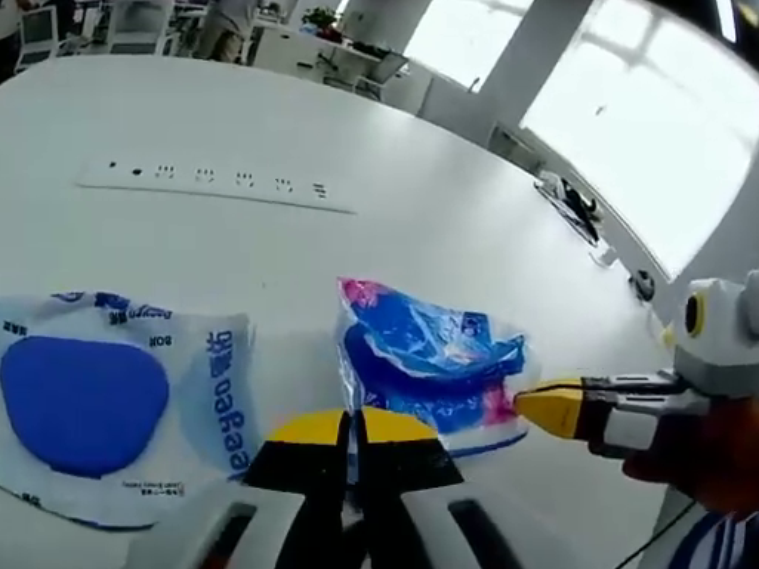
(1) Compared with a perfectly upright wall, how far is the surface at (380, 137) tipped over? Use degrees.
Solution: 90
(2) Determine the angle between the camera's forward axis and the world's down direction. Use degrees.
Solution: 51
